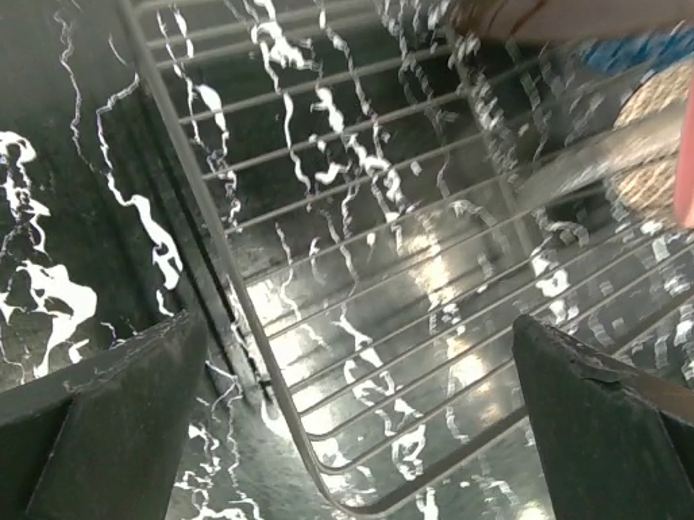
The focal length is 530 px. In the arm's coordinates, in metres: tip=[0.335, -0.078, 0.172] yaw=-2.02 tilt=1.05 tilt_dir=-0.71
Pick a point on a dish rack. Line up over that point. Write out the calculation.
Dish rack: pixel (212, 12)
Where the gripper would land: (247, 325)
Error right in the image ≈ -0.029 m
Error up in the image ≈ 0.180 m
Image right, in the arm's axes = (cos(yaw), sin(yaw)) = (cos(-2.02), sin(-2.02)) = (-0.434, -0.901)
Image up, in the arm's axes = (-sin(yaw), cos(yaw)) = (0.901, -0.434)
Move = error right × image right + error up × image up = -0.029 × (-0.434, -0.901) + 0.180 × (0.901, -0.434) = (0.175, -0.052) m
Goal = tip + move = (0.335, -0.078) + (0.175, -0.052) = (0.510, -0.130) m
Length of the move = √(0.175² + (-0.052)²) = 0.183 m
Lined up before moving (within 0.02 m)? 0.183 ≥ 0.02, so no
